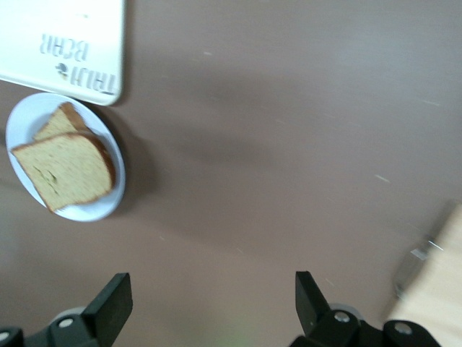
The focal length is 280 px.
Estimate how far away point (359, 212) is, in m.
0.404
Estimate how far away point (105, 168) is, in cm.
39.9
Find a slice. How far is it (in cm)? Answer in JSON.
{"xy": [69, 169], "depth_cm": 40.8}
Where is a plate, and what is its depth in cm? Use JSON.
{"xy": [32, 111], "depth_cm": 44.1}
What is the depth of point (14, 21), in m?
0.423
